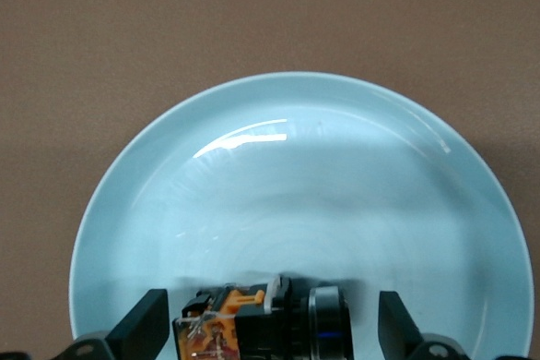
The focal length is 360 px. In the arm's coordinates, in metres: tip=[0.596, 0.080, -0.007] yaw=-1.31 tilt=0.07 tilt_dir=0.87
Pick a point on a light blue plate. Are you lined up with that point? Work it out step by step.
Light blue plate: pixel (322, 176)
Going straight down, the gripper lands at: (273, 310)
Error right in the image ≈ 0.024 m
Error up in the image ≈ 0.062 m
Image right, in the arm's axes = (cos(yaw), sin(yaw)) = (cos(-1.31), sin(-1.31)) = (0.258, -0.966)
Image up, in the arm's axes = (-sin(yaw), cos(yaw)) = (0.966, 0.258)
Move = error right * image right + error up * image up = 0.024 * (0.258, -0.966) + 0.062 * (0.966, 0.258) = (0.066, -0.007) m
Target = tip + move = (0.596, 0.080) + (0.066, -0.007) = (0.662, 0.073) m
Distance to move = sqrt(0.066^2 + (-0.007)^2) = 0.066 m
Lined up (within 0.02 m)? 0.066 >= 0.02, so no
